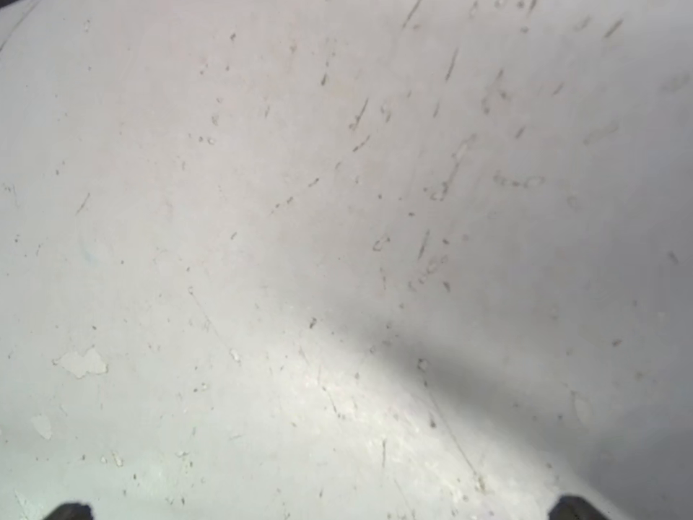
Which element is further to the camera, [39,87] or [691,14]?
[39,87]

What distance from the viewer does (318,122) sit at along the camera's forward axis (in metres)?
0.143

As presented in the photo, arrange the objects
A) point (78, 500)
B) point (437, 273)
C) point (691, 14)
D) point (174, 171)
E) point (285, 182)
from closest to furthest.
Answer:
point (691, 14) → point (437, 273) → point (285, 182) → point (174, 171) → point (78, 500)

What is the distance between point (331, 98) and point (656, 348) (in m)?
0.098

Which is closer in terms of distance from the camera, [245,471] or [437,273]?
[437,273]

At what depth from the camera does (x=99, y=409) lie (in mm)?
202

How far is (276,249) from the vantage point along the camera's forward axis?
0.500ft

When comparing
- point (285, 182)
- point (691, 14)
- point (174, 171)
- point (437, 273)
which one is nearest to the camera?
point (691, 14)

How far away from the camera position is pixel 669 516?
107 millimetres

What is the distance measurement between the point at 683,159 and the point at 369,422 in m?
0.094

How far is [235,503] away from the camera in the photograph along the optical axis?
16.6cm

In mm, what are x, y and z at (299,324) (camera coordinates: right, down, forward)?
(-15, 18, 150)

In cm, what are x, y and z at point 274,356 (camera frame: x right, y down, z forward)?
(-2.4, 2.8, 15.5)

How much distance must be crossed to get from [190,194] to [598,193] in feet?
0.412

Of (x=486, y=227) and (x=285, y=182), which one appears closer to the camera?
(x=486, y=227)

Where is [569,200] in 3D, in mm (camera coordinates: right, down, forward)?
(50, -13, 113)

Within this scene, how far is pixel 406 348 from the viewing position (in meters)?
0.133

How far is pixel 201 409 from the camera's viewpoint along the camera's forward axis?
17.2 centimetres

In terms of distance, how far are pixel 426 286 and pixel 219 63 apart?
9.8 cm

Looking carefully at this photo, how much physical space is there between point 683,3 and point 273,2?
0.105m

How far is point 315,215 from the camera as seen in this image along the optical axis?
5.72 inches

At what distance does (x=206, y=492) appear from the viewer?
173 millimetres

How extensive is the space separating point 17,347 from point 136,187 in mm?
117
